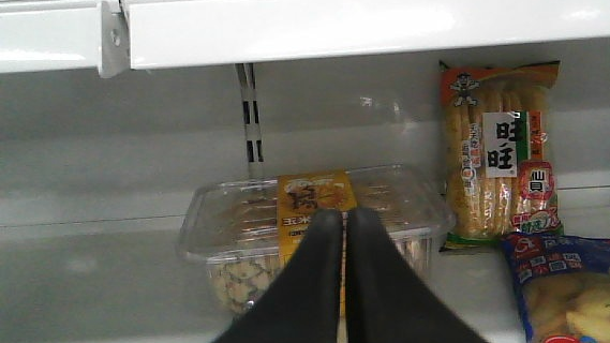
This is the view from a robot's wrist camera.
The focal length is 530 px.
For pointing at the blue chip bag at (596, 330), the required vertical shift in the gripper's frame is down.
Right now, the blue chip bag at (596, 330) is 36 cm from the gripper tips.
